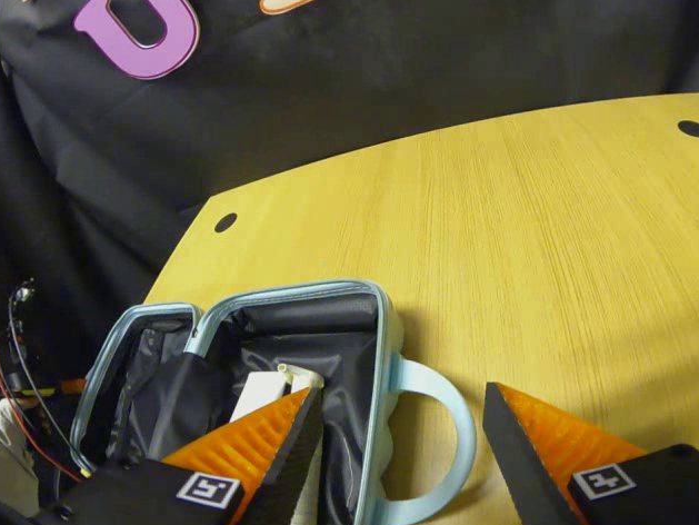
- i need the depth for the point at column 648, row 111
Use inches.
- approximately 15.0 in
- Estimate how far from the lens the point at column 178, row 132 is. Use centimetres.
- approximately 63.0 cm
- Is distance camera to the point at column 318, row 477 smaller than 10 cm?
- no
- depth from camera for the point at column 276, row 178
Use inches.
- approximately 27.7 in
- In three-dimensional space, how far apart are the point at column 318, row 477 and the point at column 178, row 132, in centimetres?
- approximately 71.3 cm
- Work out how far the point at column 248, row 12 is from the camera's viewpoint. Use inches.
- approximately 16.5 in
